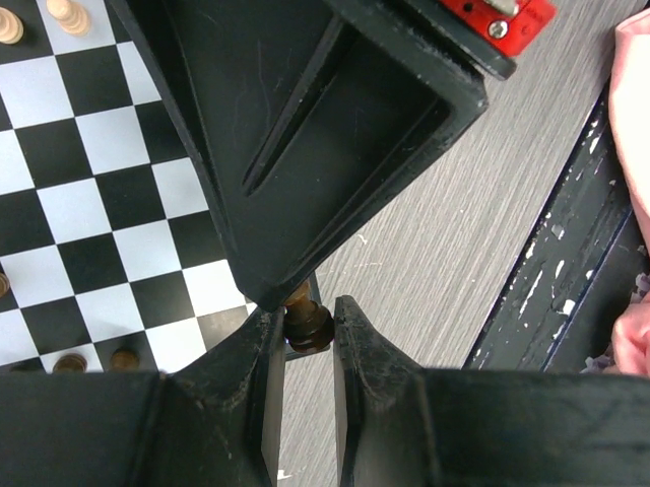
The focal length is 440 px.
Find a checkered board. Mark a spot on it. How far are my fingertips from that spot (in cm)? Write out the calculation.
Where the fingertips would meet: at (306, 299), depth ≈ 14.9 cm
Checkered board: at (43, 187), depth ≈ 23.8 cm
Ahead = object depth - fingertip depth = 23.8 - 14.9 = 8.9 cm
Right of the fingertips ≈ -14.6 cm
Down from the fingertips ≈ -5.0 cm
Total distance = √(ahead² + right² + down²) = √(8.9² + (-14.6)² + (-5.0)²) = 17.8 cm
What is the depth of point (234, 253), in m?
0.110
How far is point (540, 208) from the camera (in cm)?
31.3
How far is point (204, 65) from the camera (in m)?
0.086
